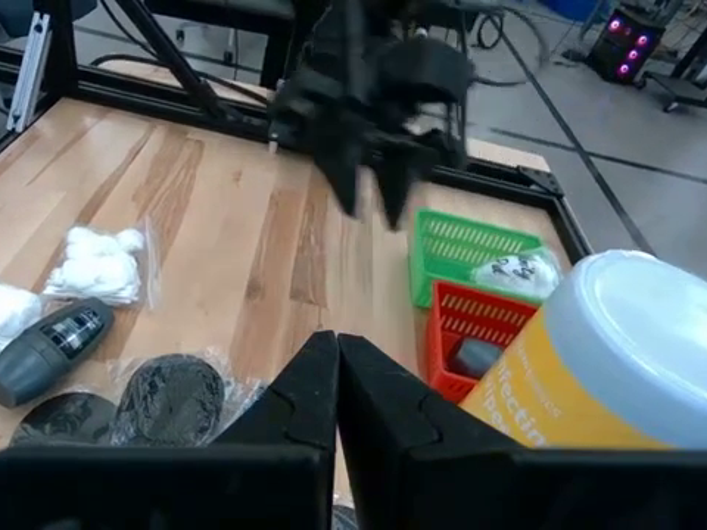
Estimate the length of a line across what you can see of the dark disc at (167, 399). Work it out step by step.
Physical span ~ 7.5 cm
Edges: (121, 397), (223, 403)
Apparent span = sqrt((223 - 121)**2 + (403 - 397)**2) = 102 px
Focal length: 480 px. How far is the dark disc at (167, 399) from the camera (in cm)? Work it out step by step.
Distance = focal length * physical span / apparent span = 480 * 7.5 / 102 = 35.3 cm
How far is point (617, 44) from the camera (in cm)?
431.2
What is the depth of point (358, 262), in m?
0.54
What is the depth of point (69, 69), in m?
0.65
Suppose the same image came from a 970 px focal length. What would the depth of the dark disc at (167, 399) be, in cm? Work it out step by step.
Distance = focal length * physical span / apparent span = 970 * 7.5 / 102 = 71.3 cm
